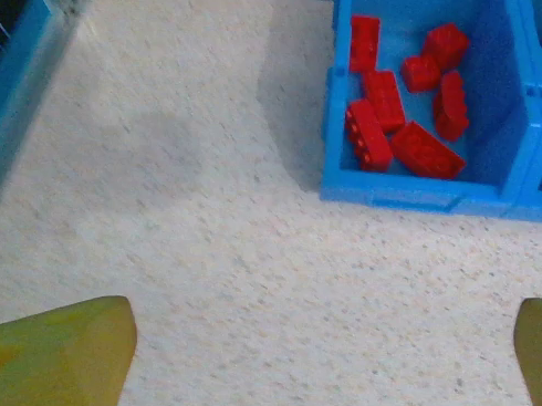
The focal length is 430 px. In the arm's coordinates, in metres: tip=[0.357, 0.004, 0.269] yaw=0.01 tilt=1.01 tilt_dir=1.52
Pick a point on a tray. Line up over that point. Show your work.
Tray: pixel (427, 195)
Spot straight below the gripper: (292, 389)
Offset right in the image ≈ 0.100 m
Offset up in the image ≈ 0.135 m
Image right, in the arm's axes = (cos(yaw), sin(yaw)) = (cos(0.01), sin(0.01)) = (1.000, 0.010)
Image up, in the arm's axes = (-sin(yaw), cos(yaw)) = (-0.010, 1.000)
Move = offset right · image right + offset up · image up = 0.100 · (1.000, 0.010) + 0.135 · (-0.010, 1.000) = (0.099, 0.136) m
New position = tip + move = (0.357, 0.004) + (0.099, 0.136) = (0.456, 0.140) m
Distance to move = √(0.099² + 0.136²) = 0.168 m
Lined up already (within 0.02 m)? 0.168 ≥ 0.02, so no
